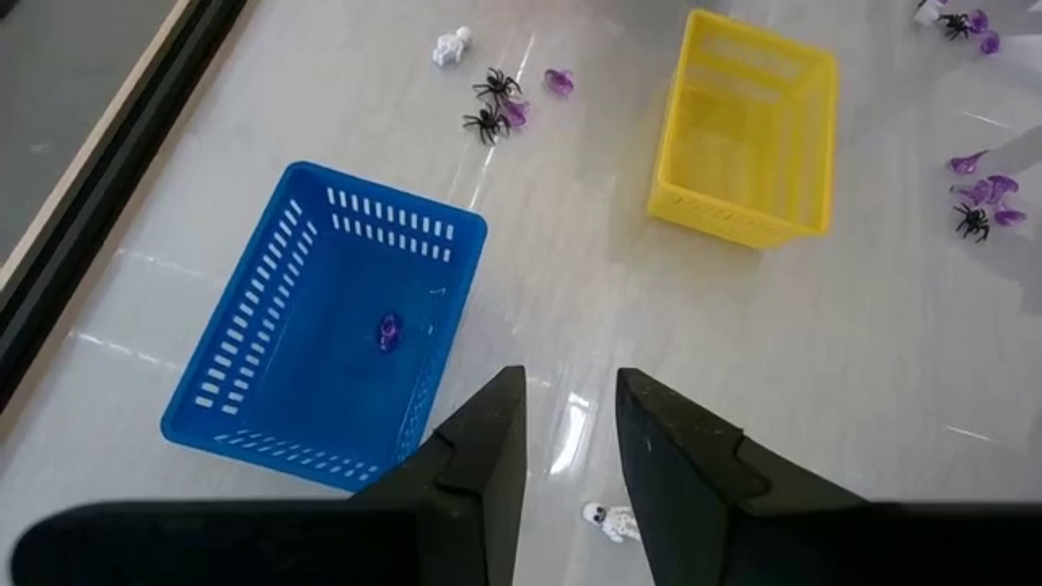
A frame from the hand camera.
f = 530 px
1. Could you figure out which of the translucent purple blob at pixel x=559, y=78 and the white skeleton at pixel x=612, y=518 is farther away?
Farther: the translucent purple blob
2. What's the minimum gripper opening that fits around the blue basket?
Probably around 11.4 cm.
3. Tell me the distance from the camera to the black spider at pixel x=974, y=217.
It's about 41.9 cm away.
